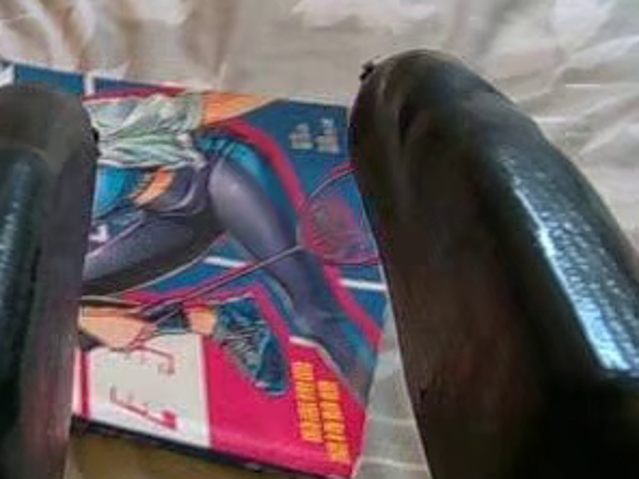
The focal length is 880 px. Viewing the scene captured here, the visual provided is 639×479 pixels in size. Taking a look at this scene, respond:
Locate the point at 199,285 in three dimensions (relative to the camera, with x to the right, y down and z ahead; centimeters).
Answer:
(-4.8, 1.8, 33.3)

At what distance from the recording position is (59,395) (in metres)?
0.075

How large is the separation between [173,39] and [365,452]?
0.695 feet

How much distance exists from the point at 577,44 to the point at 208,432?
24.7 centimetres

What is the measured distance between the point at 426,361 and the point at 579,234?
23 millimetres

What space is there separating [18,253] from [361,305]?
0.881 feet

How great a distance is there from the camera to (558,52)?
1.333 ft

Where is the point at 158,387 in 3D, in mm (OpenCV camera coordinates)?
(-60, 55, 314)

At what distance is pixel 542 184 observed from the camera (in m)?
0.070

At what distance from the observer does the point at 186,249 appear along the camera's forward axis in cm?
34.1

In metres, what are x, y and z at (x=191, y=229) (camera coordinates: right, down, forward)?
(-0.053, -0.004, 0.345)

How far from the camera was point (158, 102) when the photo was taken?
37.3 cm

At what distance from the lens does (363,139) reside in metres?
0.099

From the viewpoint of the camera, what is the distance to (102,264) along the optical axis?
0.337 m

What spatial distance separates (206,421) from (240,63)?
0.568 ft

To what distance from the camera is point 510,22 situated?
1.361 feet

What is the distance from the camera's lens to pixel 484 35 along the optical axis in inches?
16.15
